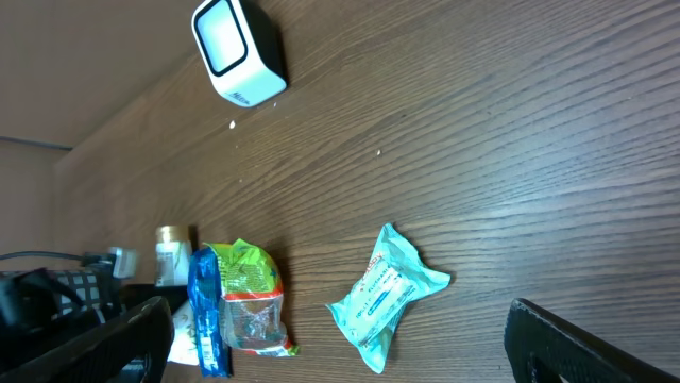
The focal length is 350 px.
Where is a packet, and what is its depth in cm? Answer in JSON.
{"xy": [251, 302], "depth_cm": 41.8}
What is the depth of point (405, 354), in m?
0.351
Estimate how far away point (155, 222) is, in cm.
63.5
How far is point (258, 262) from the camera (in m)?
0.404
